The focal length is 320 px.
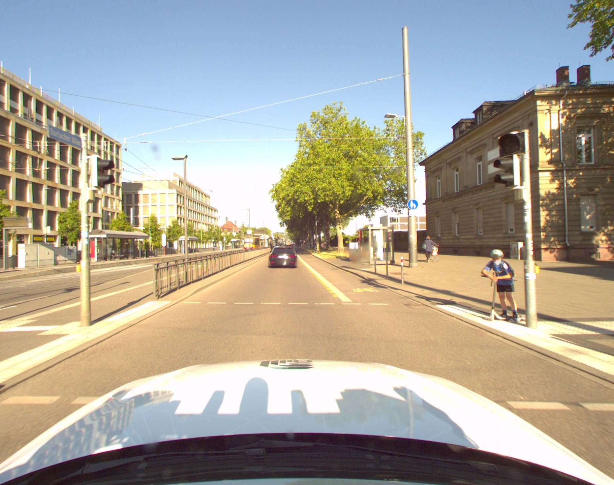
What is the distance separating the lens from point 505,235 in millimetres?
22906

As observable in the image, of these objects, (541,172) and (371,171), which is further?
(371,171)

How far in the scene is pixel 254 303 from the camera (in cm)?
803

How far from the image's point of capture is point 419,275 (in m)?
14.2

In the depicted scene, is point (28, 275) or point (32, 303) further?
point (28, 275)

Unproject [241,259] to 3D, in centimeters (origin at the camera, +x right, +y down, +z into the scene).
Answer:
(-471, 122, 2225)

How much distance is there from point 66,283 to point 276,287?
10.5 meters

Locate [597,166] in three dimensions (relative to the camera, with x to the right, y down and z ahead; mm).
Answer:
(16408, -4287, 19544)

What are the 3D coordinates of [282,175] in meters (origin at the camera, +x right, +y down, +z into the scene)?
(-3.66, -9.60, 45.90)

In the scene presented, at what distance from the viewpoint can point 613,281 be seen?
38.0 ft

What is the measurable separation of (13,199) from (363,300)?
167 feet

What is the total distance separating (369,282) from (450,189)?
21.3 metres

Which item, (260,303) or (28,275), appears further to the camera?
(28,275)

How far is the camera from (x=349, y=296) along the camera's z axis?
31.0 ft

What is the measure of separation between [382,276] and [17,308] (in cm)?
1254

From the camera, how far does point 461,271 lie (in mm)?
15512

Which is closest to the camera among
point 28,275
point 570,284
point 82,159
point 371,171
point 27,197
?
point 82,159

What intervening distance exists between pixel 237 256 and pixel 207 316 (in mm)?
14731

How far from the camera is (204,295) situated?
30.0 feet

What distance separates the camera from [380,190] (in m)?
35.7

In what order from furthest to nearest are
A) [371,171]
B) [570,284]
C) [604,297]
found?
[371,171]
[570,284]
[604,297]

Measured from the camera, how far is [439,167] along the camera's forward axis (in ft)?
106

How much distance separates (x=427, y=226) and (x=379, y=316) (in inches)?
1209
